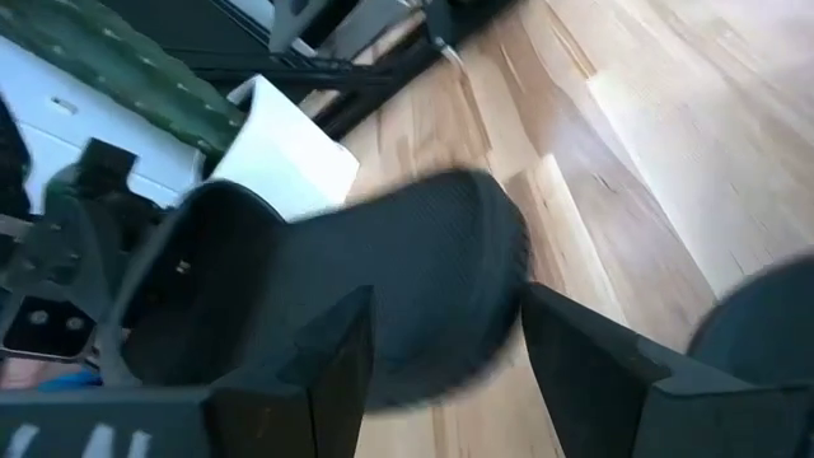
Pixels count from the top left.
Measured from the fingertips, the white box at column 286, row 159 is 360 mm away.
